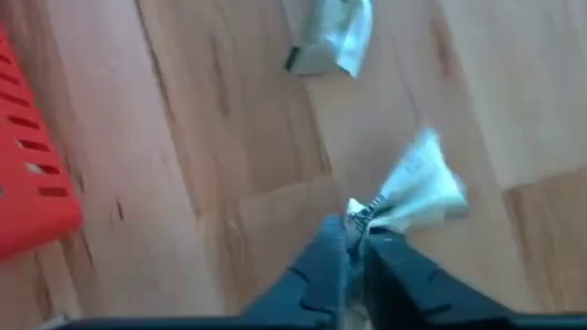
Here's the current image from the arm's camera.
measured depth of the spot at pixel (4,81) (cm): 11
camera-to-spot at pixel (117,232) distance (cm): 11
the spot at pixel (4,81) to the spot at pixel (197,99) straight line (cm): 5
the spot at pixel (155,39) depth from viewpoint (cm): 11
the spot at pixel (509,204) ↔ the spot at pixel (235,230) distance (cm): 8
measured depth of the spot at pixel (235,230) (cm): 11
estimated depth of the spot at pixel (509,204) (cm): 10
the spot at pixel (197,99) range from camera (cm): 11
